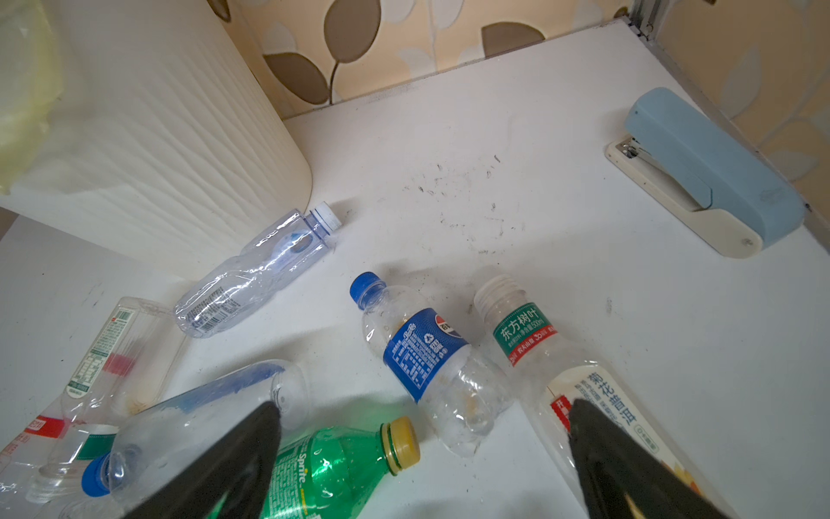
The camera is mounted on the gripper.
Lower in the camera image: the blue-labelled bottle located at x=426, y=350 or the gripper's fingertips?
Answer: the gripper's fingertips
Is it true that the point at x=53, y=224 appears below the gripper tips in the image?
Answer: no
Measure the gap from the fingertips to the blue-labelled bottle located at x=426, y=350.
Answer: 11.5 centimeters
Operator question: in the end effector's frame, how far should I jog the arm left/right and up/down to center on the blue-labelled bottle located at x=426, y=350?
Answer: 0.3 centimeters to the right, 6.3 centimeters down
